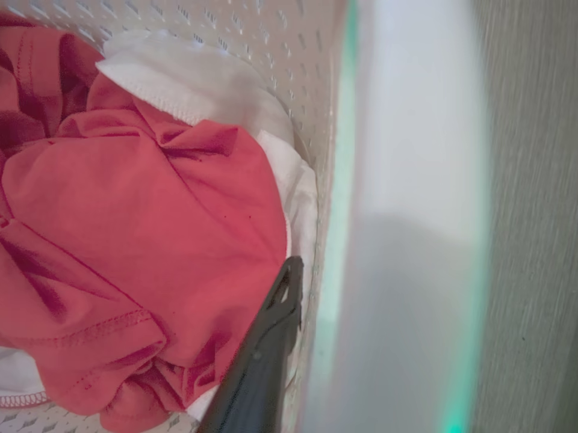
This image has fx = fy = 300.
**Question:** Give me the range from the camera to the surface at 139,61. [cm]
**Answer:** approx. 13.8 cm

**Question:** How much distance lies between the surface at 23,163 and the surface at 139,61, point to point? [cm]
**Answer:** approx. 7.4 cm

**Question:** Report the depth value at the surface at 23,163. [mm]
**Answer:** approx. 147 mm

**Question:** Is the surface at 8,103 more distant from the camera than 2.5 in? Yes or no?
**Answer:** yes

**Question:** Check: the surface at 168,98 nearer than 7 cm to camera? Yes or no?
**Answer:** no

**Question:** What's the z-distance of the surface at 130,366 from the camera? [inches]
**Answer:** approx. 5.8 in

